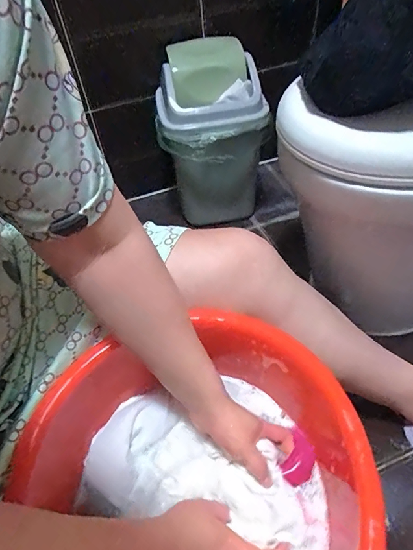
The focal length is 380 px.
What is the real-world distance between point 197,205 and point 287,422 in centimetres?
67.4

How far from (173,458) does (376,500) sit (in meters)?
0.248

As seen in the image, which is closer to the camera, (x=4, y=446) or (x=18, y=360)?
(x=4, y=446)

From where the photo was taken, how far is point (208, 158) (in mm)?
824

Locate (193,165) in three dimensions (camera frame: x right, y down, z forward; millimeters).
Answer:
(-32, -265, 917)

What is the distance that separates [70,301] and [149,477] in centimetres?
23.8

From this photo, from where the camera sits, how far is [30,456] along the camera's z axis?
37.2cm

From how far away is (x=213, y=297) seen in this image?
0.482 m

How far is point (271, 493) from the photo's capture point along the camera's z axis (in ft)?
1.450

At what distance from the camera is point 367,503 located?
0.329 metres

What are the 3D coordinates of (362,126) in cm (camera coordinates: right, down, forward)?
(18.6, -17.7, 45.0)

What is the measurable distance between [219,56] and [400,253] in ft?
1.990

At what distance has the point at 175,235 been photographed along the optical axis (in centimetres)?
50.1

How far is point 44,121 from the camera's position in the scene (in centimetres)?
26.5

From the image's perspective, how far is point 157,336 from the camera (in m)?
0.391

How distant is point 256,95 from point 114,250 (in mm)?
623

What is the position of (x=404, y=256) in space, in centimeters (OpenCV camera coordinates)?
(30.8, -2.9, 58.9)

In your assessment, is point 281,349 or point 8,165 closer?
point 8,165

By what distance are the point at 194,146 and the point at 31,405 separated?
1.987ft

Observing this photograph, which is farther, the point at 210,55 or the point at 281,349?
the point at 210,55

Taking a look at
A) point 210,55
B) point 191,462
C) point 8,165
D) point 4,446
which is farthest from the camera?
point 210,55

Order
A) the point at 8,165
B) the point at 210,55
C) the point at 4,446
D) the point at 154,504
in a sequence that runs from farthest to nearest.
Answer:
1. the point at 210,55
2. the point at 154,504
3. the point at 4,446
4. the point at 8,165

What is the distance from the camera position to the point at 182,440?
497 mm
